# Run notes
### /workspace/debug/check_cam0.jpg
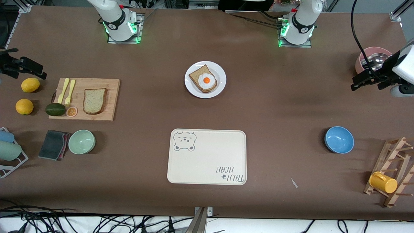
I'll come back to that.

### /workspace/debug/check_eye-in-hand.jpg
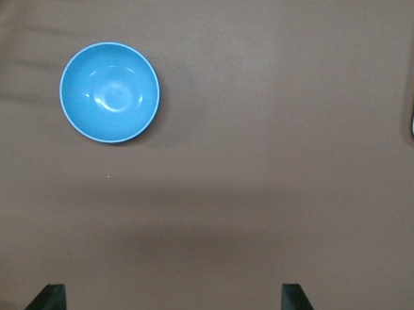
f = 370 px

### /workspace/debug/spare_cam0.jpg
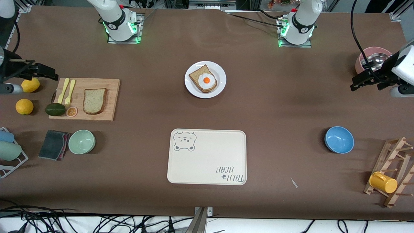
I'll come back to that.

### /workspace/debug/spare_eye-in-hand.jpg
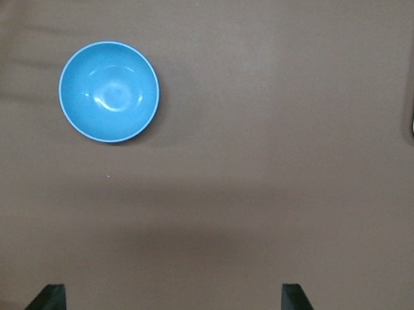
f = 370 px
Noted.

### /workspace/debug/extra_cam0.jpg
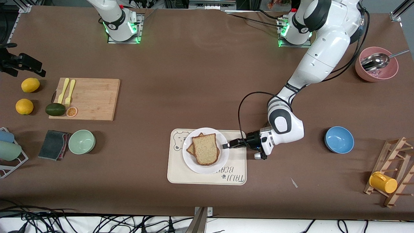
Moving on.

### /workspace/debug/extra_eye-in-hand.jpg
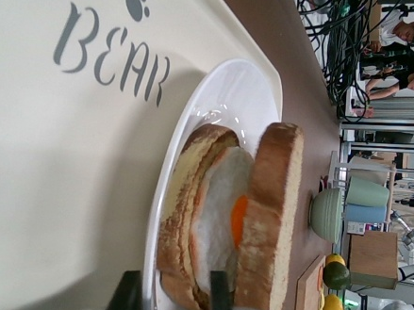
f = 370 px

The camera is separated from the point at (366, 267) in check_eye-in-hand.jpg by 589 millimeters.
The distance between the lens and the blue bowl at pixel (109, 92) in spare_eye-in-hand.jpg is 525 millimeters.
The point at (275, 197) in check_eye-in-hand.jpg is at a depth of 569 millimeters.
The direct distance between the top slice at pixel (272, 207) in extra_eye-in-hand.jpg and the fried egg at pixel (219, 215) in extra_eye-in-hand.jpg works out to 36 millimeters.
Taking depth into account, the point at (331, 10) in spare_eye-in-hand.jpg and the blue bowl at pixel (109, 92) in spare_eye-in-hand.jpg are 346 millimeters apart.
